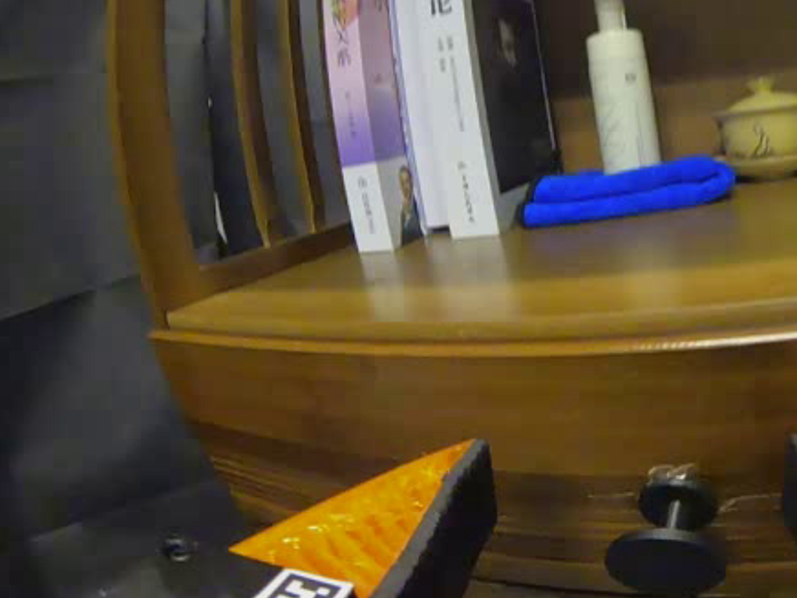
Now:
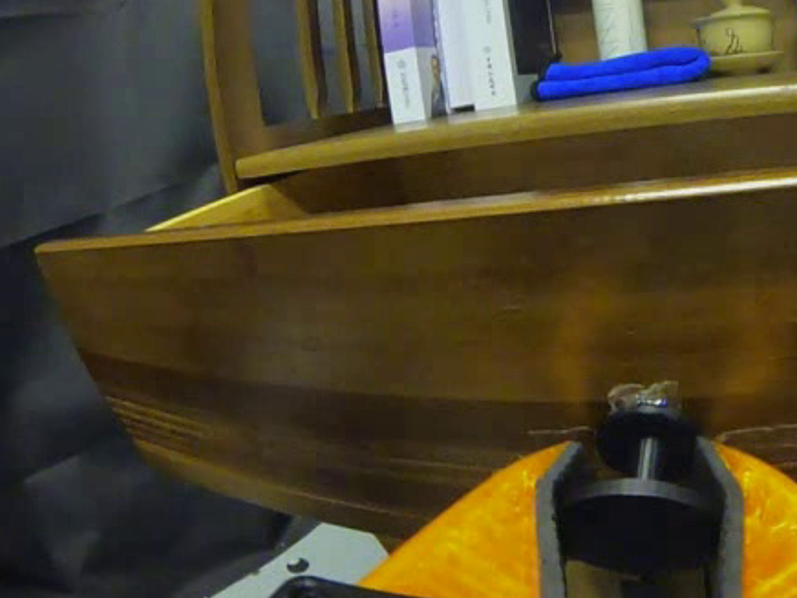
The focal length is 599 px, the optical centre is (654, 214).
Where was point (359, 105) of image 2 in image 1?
[322, 224]
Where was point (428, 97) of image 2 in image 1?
[397, 220]
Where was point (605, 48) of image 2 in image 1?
[609, 152]
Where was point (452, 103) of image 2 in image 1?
[429, 222]
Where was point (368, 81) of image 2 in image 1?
[330, 196]
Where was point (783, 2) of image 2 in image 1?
out of view
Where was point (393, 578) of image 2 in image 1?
on the gripper
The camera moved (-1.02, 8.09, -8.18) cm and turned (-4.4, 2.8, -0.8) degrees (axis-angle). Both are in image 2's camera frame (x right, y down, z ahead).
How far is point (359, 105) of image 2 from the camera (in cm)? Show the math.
Same point in image 1: (322, 224)
Lens distortion: too large to triangulate
Depth by eye ≈ 45.8 cm
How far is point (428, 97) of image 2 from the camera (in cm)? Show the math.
Same point in image 1: (397, 220)
Lens distortion: too large to triangulate
Depth by eye ≈ 44.8 cm
